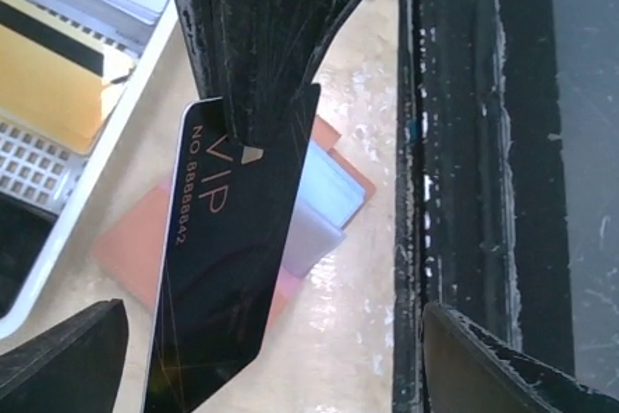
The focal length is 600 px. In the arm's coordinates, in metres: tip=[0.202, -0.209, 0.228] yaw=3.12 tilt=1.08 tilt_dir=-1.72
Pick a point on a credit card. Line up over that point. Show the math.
Credit card: pixel (234, 186)
Where the gripper would land: (201, 338)
Gap right in the picture: about -0.014 m (measured in the arm's xy plane; from this camera angle, the point appears right of the landing spot)
Gap up in the picture: about 0.025 m
Picture right, in the arm's axes = (cos(yaw), sin(yaw)) = (cos(3.12), sin(3.12)) = (-1.000, 0.022)
Picture up, in the arm's axes = (-sin(yaw), cos(yaw)) = (-0.022, -1.000)
Move = gap right * picture right + gap up * picture up = -0.014 * (-1.000, 0.022) + 0.025 * (-0.022, -1.000) = (0.013, -0.025) m
Goal = tip + move = (0.202, -0.209) + (0.013, -0.025) = (0.215, -0.234) m
Length of the move = sqrt(0.013^2 + (-0.025)^2) = 0.028 m
Lined up to begin with (within 0.02 m)? 0.028 >= 0.02, so no
